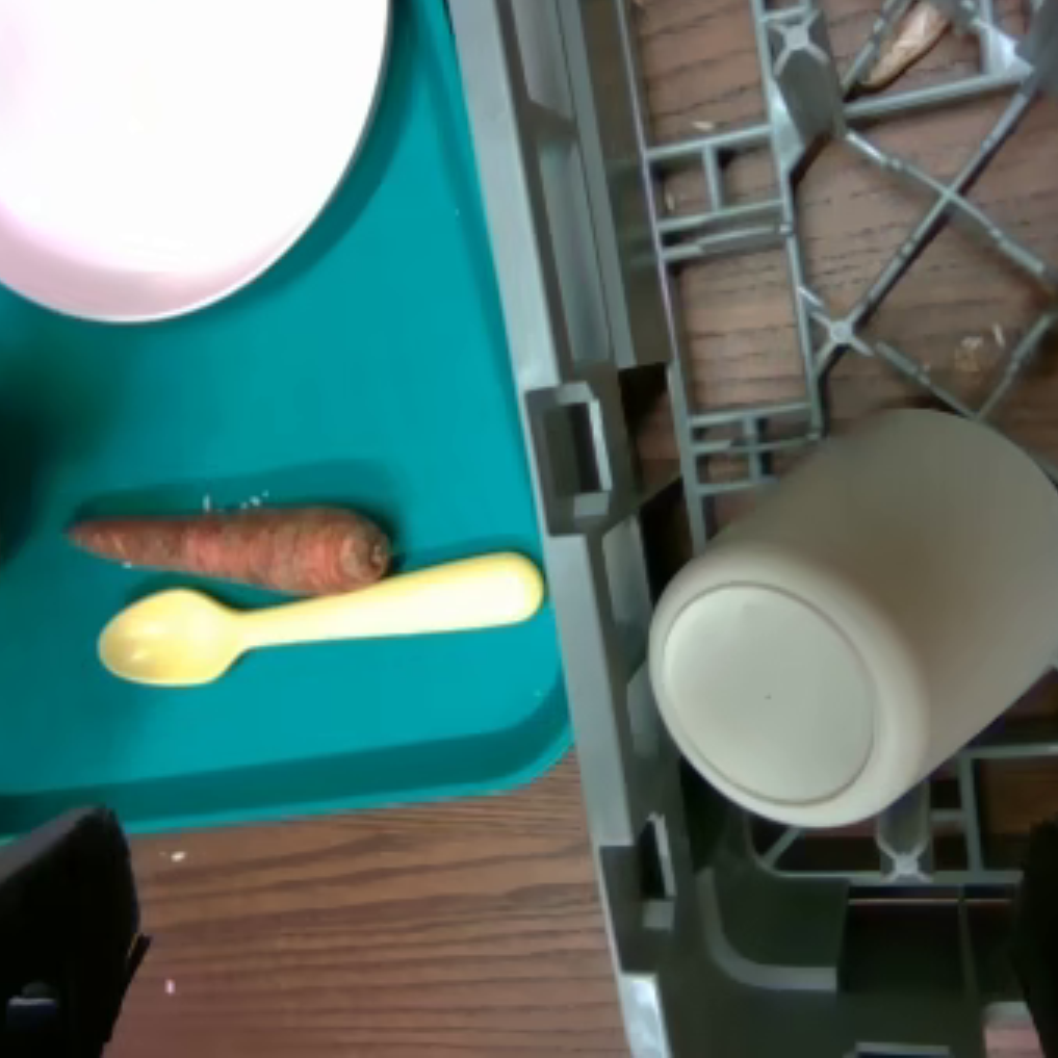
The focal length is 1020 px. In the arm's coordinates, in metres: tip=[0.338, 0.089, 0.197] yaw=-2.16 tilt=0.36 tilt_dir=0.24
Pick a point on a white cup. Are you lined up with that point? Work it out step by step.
White cup: pixel (869, 616)
Where the gripper would land: (713, 588)
Error right in the image ≈ 0.027 m
Error up in the image ≈ 0.000 m
Image right, in the arm's axes = (cos(yaw), sin(yaw)) = (cos(-2.16), sin(-2.16)) = (-0.556, -0.831)
Image up, in the arm's axes = (-sin(yaw), cos(yaw)) = (0.831, -0.556)
Move = error right × image right + error up × image up = 0.027 × (-0.556, -0.831) + 0.000 × (0.831, -0.556) = (-0.015, -0.022) m
Target = tip + move = (0.338, 0.089) + (-0.015, -0.022) = (0.323, 0.067) m
Distance to move = √((-0.015)² + (-0.022)²) = 0.027 m
Lined up (within 0.02 m)? 0.027 ≥ 0.02, so no
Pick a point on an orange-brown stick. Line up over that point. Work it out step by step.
Orange-brown stick: pixel (307, 553)
Where the gripper would land: (713, 588)
Error right in the image ≈ -0.133 m
Error up in the image ≈ -0.024 m (measured parallel to the ground, though from here the point appears above the landing spot)
Image right, in the arm's axes = (cos(yaw), sin(yaw)) = (cos(-2.16), sin(-2.16)) = (-0.556, -0.831)
Image up, in the arm's axes = (-sin(yaw), cos(yaw)) = (0.831, -0.556)
Move = error right × image right + error up × image up = -0.133 × (-0.556, -0.831) + (-0.024) × (0.831, -0.556) = (0.054, 0.124) m
Target = tip + move = (0.338, 0.089) + (0.054, 0.124) = (0.392, 0.213) m
Distance to move = √(0.054² + 0.124²) = 0.135 m
Lined up before moving (within 0.02 m)? 0.135 ≥ 0.02, so no
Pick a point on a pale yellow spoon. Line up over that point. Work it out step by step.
Pale yellow spoon: pixel (176, 638)
Where the gripper would land: (713, 588)
Error right in the image ≈ -0.192 m
Error up in the image ≈ -0.061 m
Image right, in the arm's axes = (cos(yaw), sin(yaw)) = (cos(-2.16), sin(-2.16)) = (-0.556, -0.831)
Image up, in the arm's axes = (-sin(yaw), cos(yaw)) = (0.831, -0.556)
Move = error right × image right + error up × image up = -0.192 × (-0.556, -0.831) + (-0.061) × (0.831, -0.556) = (0.056, 0.193) m
Target = tip + move = (0.338, 0.089) + (0.056, 0.193) = (0.394, 0.282) m
Distance to move = √(0.056² + 0.193²) = 0.201 m
Lined up before moving (within 0.02 m)? 0.201 ≥ 0.02, so no
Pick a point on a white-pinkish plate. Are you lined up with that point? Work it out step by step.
White-pinkish plate: pixel (126, 76)
Where the gripper would land: (713, 588)
Error right in the image ≈ -0.205 m
Error up in the image ≈ 0.121 m
Image right, in the arm's axes = (cos(yaw), sin(yaw)) = (cos(-2.16), sin(-2.16)) = (-0.556, -0.831)
Image up, in the arm's axes = (-sin(yaw), cos(yaw)) = (0.831, -0.556)
Move = error right × image right + error up × image up = -0.205 × (-0.556, -0.831) + 0.121 × (0.831, -0.556) = (0.215, 0.103) m
Target = tip + move = (0.338, 0.089) + (0.215, 0.103) = (0.553, 0.192) m
Distance to move = √(0.215² + 0.103²) = 0.238 m
Lined up (within 0.02 m)? 0.238 ≥ 0.02, so no
